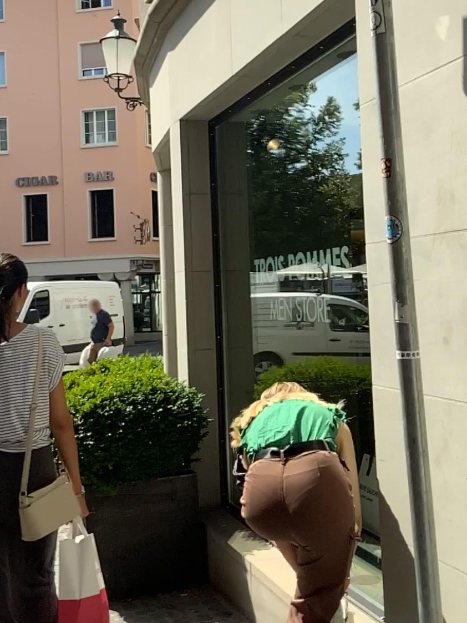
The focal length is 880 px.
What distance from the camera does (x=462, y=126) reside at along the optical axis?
2.31m

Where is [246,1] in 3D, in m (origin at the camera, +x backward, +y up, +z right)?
(-3.85, 1.38, 0.06)

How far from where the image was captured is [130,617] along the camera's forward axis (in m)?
4.38

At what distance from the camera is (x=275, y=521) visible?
2726 mm

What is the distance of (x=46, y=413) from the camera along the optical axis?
3198 mm

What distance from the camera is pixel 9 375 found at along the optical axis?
312 centimetres

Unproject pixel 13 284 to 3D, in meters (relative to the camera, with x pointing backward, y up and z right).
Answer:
(-3.13, 0.10, -0.77)

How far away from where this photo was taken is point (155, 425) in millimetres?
4715

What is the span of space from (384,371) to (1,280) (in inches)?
54.4

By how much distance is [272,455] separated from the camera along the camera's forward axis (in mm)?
2846

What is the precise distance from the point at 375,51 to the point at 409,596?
162 centimetres

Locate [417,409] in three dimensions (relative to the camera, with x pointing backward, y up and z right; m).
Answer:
(-2.60, -0.28, 0.54)

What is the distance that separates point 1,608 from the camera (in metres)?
3.12

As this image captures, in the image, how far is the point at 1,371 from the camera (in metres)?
3.12
